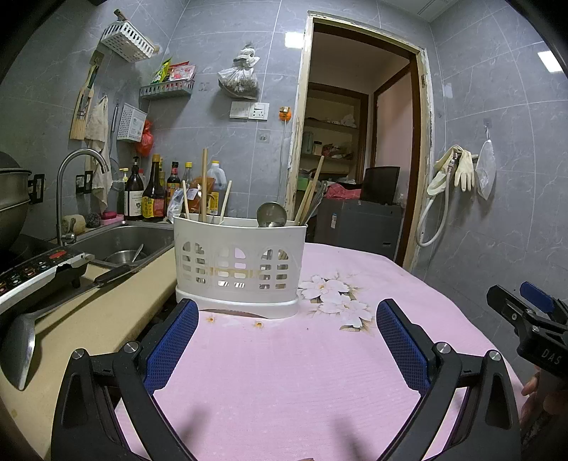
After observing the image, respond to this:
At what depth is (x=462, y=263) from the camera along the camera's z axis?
0.79 meters

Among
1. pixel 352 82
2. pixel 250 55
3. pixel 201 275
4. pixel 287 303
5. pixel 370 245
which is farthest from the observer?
pixel 352 82

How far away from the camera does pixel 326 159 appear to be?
7.116 ft

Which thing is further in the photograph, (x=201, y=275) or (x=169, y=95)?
(x=169, y=95)

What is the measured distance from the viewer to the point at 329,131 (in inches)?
84.60

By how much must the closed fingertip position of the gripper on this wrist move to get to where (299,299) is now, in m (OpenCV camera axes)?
(0.023, 0.065, 0.220)

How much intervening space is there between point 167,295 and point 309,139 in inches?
86.12

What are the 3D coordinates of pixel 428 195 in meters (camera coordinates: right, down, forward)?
(0.713, -0.216, 0.901)

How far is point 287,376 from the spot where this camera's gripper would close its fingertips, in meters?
0.11

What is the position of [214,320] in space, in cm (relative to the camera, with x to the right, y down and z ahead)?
(-9.4, 10.8, 26.4)

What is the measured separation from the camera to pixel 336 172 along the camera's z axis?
219.6cm

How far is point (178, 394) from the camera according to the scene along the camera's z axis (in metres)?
0.14

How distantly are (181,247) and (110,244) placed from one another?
58.7 cm

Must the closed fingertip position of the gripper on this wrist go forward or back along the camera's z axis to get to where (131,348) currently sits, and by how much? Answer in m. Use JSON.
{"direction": "back", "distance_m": 0.070}

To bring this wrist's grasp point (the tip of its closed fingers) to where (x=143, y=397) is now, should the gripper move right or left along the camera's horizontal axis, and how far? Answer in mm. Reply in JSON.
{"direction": "left", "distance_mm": 42}

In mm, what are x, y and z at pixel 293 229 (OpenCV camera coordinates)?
(10, -12, 270)

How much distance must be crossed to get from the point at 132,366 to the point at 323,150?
237.1cm

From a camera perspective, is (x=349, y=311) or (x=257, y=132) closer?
(x=349, y=311)

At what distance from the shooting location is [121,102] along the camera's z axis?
1.909 ft

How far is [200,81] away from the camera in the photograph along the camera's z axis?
79.2 cm

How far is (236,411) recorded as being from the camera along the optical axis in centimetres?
13.4

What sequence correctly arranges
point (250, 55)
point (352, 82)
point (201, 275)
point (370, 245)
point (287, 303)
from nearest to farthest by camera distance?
point (201, 275) → point (287, 303) → point (250, 55) → point (370, 245) → point (352, 82)

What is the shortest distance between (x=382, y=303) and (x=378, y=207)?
4.714ft

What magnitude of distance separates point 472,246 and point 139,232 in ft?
4.63

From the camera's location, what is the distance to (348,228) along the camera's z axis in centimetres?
139.4

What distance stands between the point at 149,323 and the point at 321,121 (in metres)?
2.34

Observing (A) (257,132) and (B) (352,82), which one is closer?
(A) (257,132)
